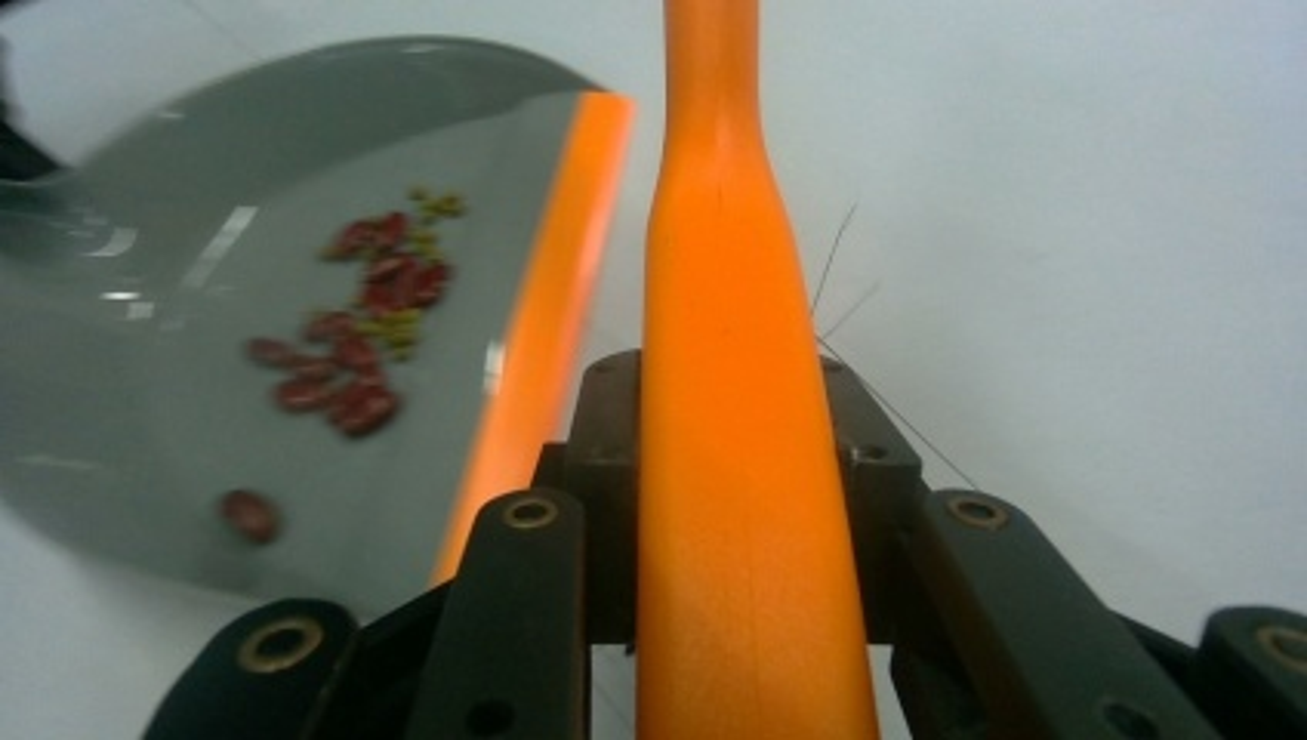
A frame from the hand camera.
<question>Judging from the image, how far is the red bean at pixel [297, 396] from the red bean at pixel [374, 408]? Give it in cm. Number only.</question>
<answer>2.4</answer>
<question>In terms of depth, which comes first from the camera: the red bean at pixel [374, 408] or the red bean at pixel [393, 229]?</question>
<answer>red bean at pixel [374, 408]</answer>
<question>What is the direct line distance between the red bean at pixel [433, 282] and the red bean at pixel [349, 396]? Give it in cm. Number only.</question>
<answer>4.0</answer>
